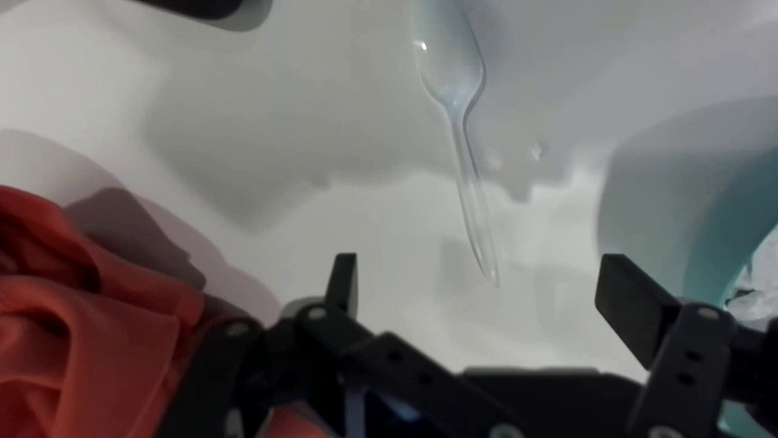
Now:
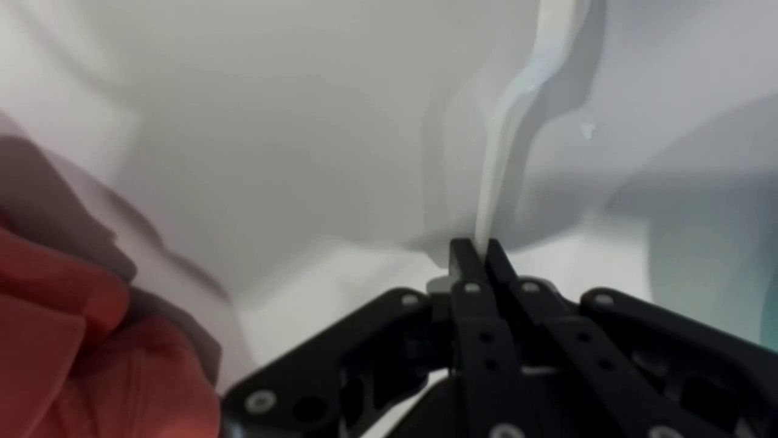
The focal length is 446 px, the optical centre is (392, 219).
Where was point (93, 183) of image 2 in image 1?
[171, 218]
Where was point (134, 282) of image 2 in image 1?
[205, 290]
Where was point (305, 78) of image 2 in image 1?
[320, 130]
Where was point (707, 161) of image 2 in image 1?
[633, 167]
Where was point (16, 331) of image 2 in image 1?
[138, 328]
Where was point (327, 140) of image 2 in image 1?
[340, 174]
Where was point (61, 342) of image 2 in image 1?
[165, 334]
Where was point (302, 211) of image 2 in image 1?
[326, 227]
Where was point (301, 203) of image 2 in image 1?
[325, 221]
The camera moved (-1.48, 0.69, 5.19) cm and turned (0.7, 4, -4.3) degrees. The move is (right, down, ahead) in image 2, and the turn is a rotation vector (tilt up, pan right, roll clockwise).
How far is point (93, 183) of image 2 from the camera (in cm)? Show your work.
In image 1: (171, 218)
Lens distortion: small
With the camera's turn undone = (171, 218) rotated by (-0.7, -4, 4.3) degrees = (131, 205)
Disparity in x = 131 - 93 = 38 px
Pixels from centre = 131 - 392 = -261 px
Depth = (focal length × move right - pixels from centre × move ahead) / disparity = (446 × (-1.48) - (-261) × 5.19) / 38 = (-660.08 - (-1354.59)) / 38 = 694.51 / 38 = 18.3 cm
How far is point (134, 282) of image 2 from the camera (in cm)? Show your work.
In image 1: (205, 290)
Lens distortion: small
With the camera's turn undone = (205, 290) rotated by (-0.7, -4, 4.3) degrees = (162, 282)
Disparity in x = 162 - 134 = 28 px
Pixels from centre = 162 - 392 = -230 px
Depth = (focal length × move right - pixels from centre × move ahead) / disparity = (446 × (-1.48) - (-230) × 5.19) / 28 = (-660.08 - (-1193.7)) / 28 = 533.62 / 28 = 19.1 cm
